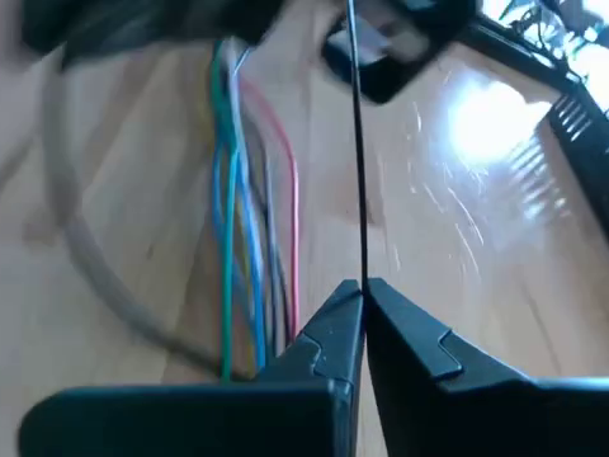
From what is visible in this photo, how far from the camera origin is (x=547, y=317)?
0.212 m

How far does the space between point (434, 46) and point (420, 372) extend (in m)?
0.115

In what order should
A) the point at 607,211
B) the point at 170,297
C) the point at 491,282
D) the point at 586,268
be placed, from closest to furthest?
1. the point at 170,297
2. the point at 491,282
3. the point at 586,268
4. the point at 607,211

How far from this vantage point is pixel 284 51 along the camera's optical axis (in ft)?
0.960

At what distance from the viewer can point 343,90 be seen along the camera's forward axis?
28.6 cm

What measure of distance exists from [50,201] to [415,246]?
0.160 meters

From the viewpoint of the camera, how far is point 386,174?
0.241 metres

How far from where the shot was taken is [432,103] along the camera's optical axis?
330mm

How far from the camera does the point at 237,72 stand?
251mm

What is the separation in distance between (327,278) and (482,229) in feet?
0.394

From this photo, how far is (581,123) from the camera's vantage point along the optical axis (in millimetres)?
374

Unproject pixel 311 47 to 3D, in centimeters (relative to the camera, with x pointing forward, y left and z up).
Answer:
(31.2, -0.6, 13.7)

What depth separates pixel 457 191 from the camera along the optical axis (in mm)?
259

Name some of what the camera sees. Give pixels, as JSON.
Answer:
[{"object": "thin black ziptie", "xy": [360, 166]}, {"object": "cables", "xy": [229, 241]}]

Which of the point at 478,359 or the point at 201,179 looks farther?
the point at 201,179

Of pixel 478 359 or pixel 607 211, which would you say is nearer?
pixel 478 359

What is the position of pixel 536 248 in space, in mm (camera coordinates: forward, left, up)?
(251, -146, -12)

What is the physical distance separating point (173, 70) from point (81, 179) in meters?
0.096
